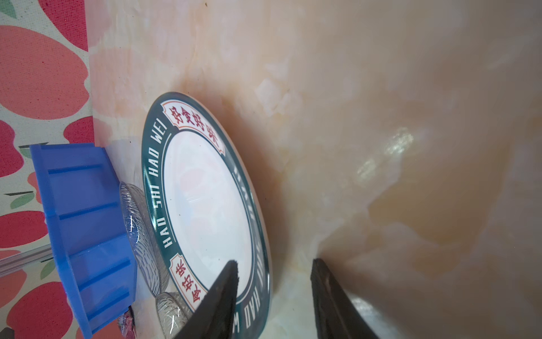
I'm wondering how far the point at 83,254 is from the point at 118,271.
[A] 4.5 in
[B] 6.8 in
A
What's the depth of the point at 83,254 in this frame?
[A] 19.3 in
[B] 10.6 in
B
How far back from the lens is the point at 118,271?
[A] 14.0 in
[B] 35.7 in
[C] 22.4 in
A
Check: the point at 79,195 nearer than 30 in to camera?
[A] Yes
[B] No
A
